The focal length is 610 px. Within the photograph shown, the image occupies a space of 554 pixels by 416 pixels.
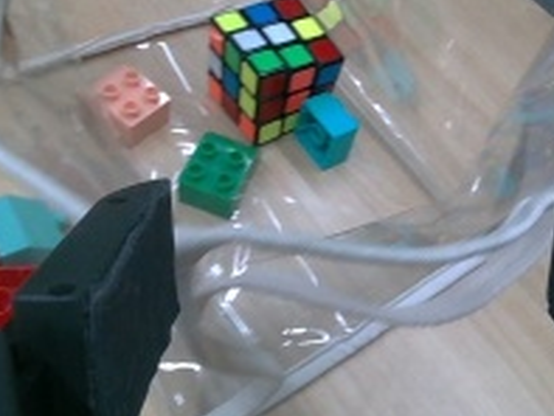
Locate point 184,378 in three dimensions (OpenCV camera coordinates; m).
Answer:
(-0.042, 0.077, 0.287)

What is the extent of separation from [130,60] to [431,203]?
0.683ft

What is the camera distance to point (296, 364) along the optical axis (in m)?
0.297

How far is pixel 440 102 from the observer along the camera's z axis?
41.1 centimetres

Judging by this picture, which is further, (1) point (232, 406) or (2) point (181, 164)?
(2) point (181, 164)

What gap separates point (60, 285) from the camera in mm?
70

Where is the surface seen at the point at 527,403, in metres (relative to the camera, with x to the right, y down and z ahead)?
(0.125, 0.097, 0.303)

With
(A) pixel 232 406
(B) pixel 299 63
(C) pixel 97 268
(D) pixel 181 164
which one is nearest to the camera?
(C) pixel 97 268

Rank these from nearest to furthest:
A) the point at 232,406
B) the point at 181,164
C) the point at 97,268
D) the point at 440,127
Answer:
the point at 97,268, the point at 232,406, the point at 181,164, the point at 440,127

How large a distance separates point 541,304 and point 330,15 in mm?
204

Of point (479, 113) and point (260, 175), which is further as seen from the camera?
point (479, 113)

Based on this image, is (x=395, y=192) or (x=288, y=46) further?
(x=395, y=192)

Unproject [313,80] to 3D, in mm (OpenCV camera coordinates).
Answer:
(21, -72, 342)

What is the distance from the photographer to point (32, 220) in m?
0.291

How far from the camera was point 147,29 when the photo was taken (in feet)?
1.310

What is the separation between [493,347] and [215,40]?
0.740ft

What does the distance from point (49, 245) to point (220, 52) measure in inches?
5.56

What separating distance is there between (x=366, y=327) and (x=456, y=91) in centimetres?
19.6

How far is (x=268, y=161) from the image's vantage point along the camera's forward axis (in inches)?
14.24

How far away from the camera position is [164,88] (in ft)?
1.252

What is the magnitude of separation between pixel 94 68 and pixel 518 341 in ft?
0.962

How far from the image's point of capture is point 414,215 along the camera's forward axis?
343mm

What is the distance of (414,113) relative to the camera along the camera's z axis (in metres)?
0.402
